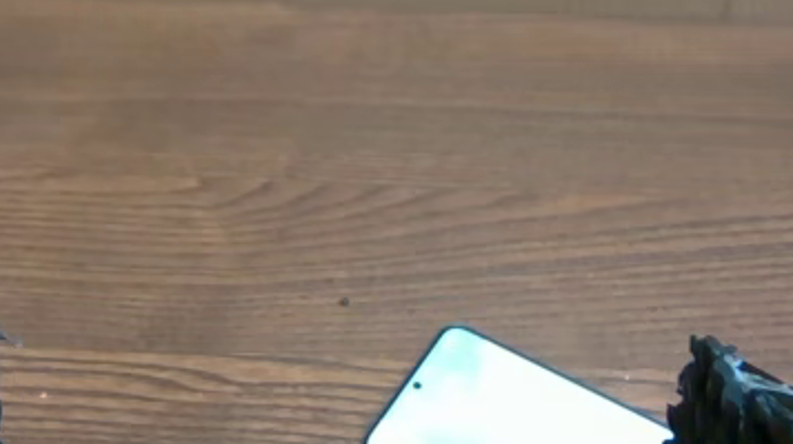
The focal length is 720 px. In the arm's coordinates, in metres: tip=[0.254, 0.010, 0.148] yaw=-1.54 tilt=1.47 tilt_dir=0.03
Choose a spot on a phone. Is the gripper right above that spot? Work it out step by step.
Phone: pixel (523, 442)
Where the gripper would land: below the picture
Offset right in the picture ≈ 0.071 m
Offset up in the picture ≈ 0.098 m
Picture right, in the arm's axes = (cos(yaw), sin(yaw)) = (cos(-1.54), sin(-1.54)) = (0.031, -1.000)
Picture up, in the arm's axes = (-sin(yaw), cos(yaw)) = (1.000, 0.031)
Move = offset right × picture right + offset up × picture up = 0.071 × (0.031, -1.000) + 0.098 × (1.000, 0.031) = (0.100, -0.068) m
Target = tip + move = (0.254, 0.010) + (0.100, -0.068) = (0.354, -0.058) m
Length of the move = √(0.100² + (-0.068)²) = 0.121 m
Lined up (within 0.02 m)? 0.121 ≥ 0.02, so no
